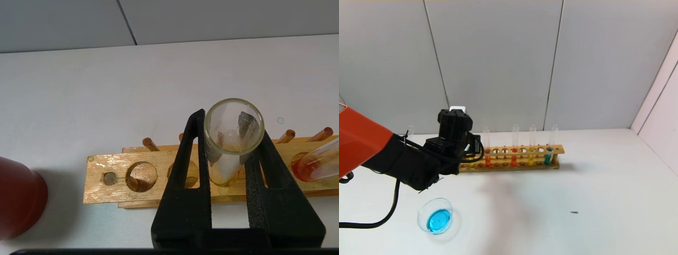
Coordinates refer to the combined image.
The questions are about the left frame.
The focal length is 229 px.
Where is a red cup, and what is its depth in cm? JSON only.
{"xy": [7, 202], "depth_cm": 19.2}
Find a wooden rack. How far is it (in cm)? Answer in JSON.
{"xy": [95, 183], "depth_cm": 16.4}
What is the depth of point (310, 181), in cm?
15.8
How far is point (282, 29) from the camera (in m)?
0.32
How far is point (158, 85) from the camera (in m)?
0.30
